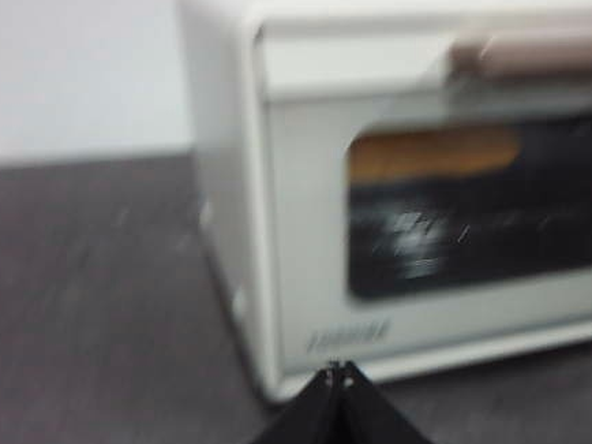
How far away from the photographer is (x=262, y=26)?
22.1cm

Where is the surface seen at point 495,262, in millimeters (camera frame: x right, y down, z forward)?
(97, 20, 294)

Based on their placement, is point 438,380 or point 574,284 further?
point 438,380

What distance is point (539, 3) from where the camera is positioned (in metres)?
0.242

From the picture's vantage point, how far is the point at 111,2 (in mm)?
651

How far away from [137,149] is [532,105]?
0.539 m

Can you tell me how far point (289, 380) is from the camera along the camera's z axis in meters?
0.292

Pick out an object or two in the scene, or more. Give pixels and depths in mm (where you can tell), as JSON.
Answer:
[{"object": "corn", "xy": [434, 152], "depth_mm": 257}, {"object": "oven", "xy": [493, 190]}]

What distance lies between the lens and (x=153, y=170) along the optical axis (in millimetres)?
668

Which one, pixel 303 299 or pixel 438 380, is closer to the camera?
pixel 303 299

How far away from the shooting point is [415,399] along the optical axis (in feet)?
1.073

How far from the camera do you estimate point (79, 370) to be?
361 millimetres

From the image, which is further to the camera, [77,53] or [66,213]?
[77,53]

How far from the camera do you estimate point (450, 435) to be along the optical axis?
0.302 m

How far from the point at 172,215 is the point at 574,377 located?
0.357 meters

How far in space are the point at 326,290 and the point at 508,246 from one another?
0.300 ft

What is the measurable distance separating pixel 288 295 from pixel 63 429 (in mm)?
142

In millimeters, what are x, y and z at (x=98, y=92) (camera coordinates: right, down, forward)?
(-208, -137, 685)
